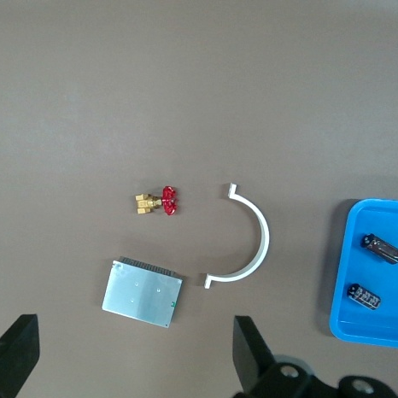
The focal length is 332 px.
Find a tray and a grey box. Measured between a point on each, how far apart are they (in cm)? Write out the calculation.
Tray: at (383, 279), depth ≈ 60.2 cm
Grey box: at (143, 294), depth ≈ 60.7 cm
Gap in the image plane ≈ 44.1 cm
Depth gap = 60.7 - 60.2 = 0.5 cm
Distance = sqrt(gap in the image plane^2 + depth gap^2) = sqrt(44.1^2 + 0.5^2) = 44.1 cm
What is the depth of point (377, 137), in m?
0.578
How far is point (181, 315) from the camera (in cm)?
64.5
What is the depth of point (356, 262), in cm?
60.2
